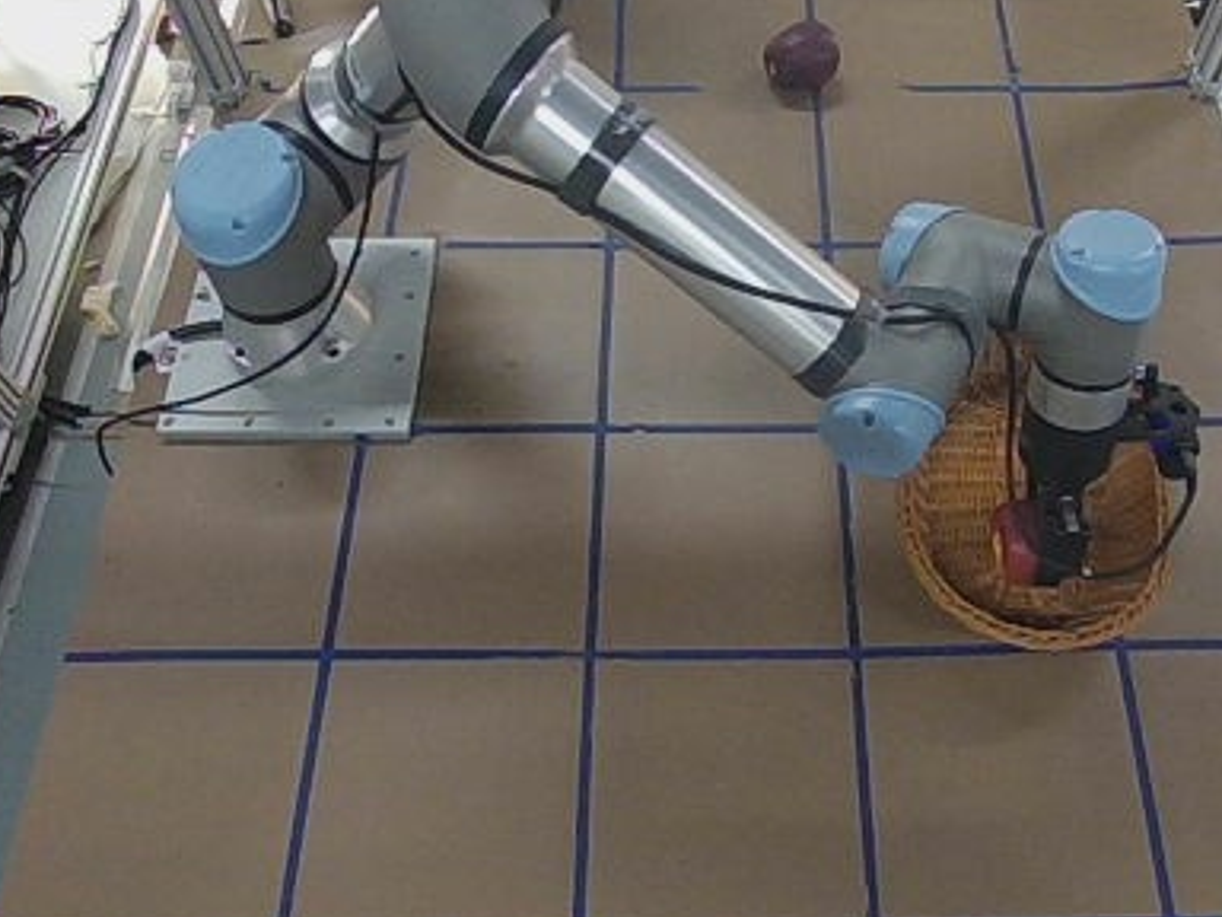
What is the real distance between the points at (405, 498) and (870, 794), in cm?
52.3
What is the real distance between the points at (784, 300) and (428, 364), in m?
0.575
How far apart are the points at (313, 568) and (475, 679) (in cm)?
20.0
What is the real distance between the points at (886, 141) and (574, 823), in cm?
85.6
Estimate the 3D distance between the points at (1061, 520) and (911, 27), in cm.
82.7
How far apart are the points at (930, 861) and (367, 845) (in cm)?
47.0
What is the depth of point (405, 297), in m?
1.254
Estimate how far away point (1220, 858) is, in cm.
97.2
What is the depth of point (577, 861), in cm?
97.5
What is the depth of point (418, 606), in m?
1.089
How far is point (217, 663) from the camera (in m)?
1.061
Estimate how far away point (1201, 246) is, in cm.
129.9
